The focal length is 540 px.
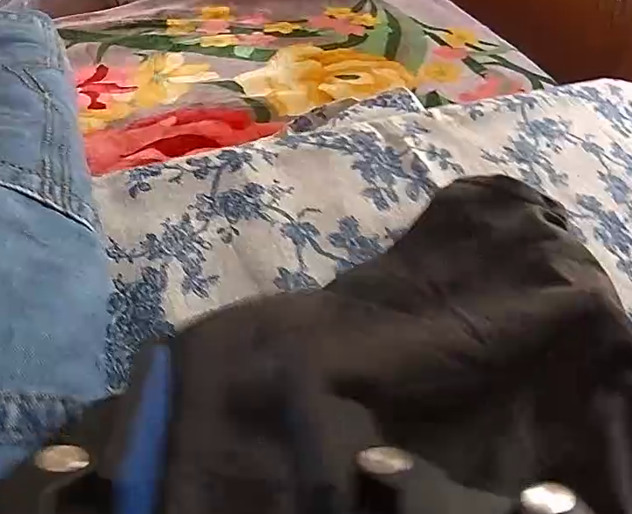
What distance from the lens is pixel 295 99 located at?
2.870 feet

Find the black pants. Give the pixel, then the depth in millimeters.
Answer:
(459,365), 202 millimeters

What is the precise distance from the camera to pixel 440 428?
0.632 feet

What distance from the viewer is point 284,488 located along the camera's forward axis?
168mm

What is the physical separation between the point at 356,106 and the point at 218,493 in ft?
1.716

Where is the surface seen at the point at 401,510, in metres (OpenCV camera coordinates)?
(0.013, 0.035, 0.069)

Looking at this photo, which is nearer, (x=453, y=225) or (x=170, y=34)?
(x=453, y=225)

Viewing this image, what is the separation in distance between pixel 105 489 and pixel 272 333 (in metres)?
0.147

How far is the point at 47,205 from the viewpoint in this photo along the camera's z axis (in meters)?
0.153

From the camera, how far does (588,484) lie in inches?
6.74

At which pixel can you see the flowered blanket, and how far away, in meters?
(283, 66), 0.983 meters

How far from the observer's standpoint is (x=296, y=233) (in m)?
0.275

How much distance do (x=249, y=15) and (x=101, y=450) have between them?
1205 millimetres

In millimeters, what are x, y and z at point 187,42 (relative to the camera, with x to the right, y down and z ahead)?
(-253, -438, 1030)

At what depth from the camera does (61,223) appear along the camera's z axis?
0.152m

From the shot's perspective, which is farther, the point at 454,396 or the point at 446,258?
the point at 446,258

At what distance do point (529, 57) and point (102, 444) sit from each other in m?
1.824

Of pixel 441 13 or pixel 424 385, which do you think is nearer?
pixel 424 385

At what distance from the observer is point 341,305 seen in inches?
9.04
